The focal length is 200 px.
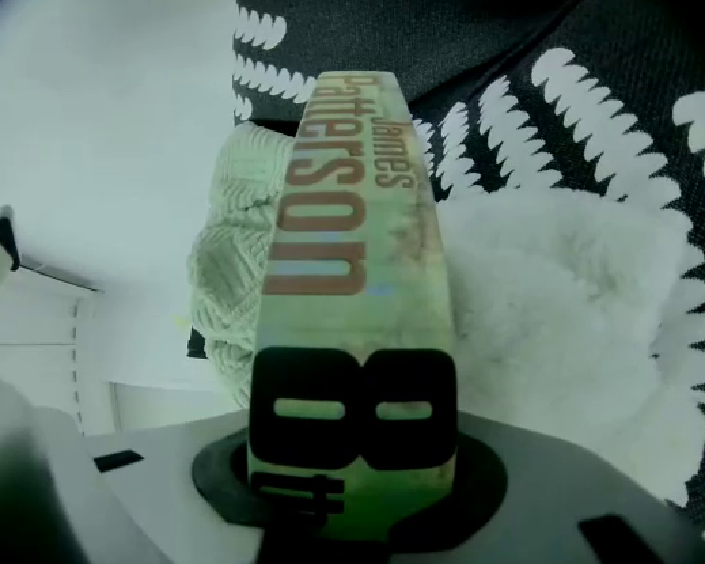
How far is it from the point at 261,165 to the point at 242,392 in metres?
0.32

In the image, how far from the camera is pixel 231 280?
0.739 feet

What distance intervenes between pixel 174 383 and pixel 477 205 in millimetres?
2740

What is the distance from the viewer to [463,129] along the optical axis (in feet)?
0.62

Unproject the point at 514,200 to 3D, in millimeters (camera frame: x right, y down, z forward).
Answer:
(120, -62, 127)

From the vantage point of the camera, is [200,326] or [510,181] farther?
[200,326]

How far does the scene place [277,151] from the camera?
239 mm

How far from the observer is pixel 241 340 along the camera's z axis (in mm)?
239

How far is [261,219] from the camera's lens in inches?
9.63

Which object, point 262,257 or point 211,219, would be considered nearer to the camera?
point 262,257

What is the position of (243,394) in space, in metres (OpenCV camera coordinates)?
(-0.151, 0.156, 0.241)

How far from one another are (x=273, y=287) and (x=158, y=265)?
68.34 inches

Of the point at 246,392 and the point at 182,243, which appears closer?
the point at 246,392

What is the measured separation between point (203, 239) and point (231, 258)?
0.251ft

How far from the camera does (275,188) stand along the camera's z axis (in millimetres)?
245

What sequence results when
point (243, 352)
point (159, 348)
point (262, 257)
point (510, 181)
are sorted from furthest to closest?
point (159, 348) → point (243, 352) → point (262, 257) → point (510, 181)

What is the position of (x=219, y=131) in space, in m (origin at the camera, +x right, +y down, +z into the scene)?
(-0.271, -0.318, 0.331)

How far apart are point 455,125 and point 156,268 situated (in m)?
1.86

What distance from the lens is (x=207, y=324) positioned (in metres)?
0.23

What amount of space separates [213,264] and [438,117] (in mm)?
353

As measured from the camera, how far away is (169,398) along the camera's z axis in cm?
160.6

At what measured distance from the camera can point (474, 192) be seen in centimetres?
16.6

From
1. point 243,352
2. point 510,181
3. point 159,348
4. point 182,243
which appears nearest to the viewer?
point 510,181
